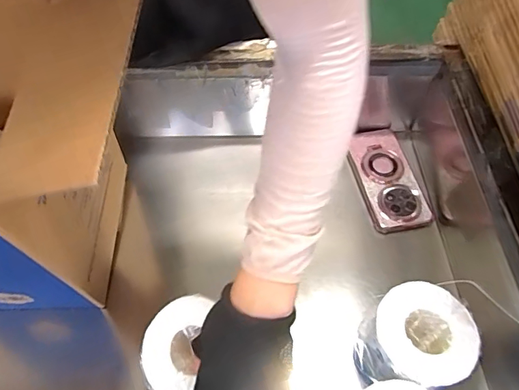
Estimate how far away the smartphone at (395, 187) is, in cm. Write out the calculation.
Edges: (368, 131), (407, 229)
Real size across the line of sight ~ 15.2 cm
Size in the image = sqrt((407 - 368)**2 + (229 - 131)**2) = 105 px
Focal length ~ 450 px
Distance = focal length * real size / size in the image = 450 * 15.2 / 105 = 65.1 cm
